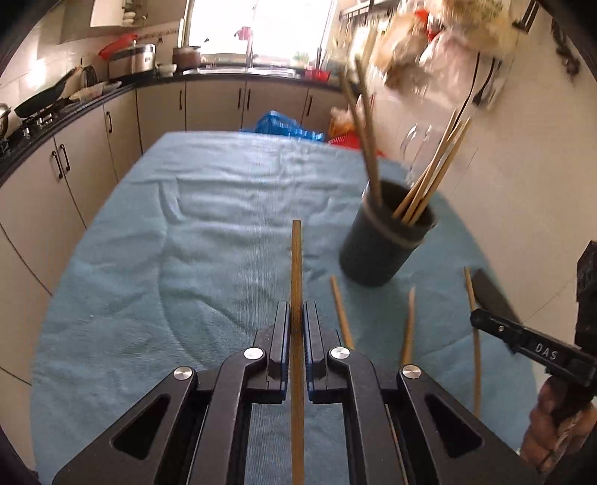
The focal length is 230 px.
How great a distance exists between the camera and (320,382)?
0.065 m

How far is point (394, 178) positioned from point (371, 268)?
0.343m

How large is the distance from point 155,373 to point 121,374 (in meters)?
0.036

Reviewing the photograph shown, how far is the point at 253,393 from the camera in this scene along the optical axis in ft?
0.203

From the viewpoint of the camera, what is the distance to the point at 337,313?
0.744 feet

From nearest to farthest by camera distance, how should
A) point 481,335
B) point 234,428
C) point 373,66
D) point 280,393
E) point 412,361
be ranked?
1. point 234,428
2. point 280,393
3. point 412,361
4. point 481,335
5. point 373,66

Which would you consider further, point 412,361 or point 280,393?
point 412,361

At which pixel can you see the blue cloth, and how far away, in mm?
(187, 243), 246 mm

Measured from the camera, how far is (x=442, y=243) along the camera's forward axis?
0.357 metres

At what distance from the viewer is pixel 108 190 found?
3.020ft

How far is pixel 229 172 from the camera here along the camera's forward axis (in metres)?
0.362

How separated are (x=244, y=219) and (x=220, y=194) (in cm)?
6.5

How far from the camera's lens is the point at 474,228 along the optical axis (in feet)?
1.682

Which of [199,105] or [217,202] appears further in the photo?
[199,105]

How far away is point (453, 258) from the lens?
336 mm

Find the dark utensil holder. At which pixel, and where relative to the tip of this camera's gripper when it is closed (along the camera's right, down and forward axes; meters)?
(384, 239), offset (0.084, -0.044, 0.076)

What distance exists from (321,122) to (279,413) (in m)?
1.484

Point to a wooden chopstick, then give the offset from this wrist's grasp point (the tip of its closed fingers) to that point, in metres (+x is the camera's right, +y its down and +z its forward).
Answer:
(297, 261), offset (0.000, -0.027, 0.011)

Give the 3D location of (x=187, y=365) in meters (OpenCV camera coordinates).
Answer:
(-0.093, 0.099, 0.160)

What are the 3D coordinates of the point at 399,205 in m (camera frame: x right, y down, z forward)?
(0.114, -0.048, 0.235)
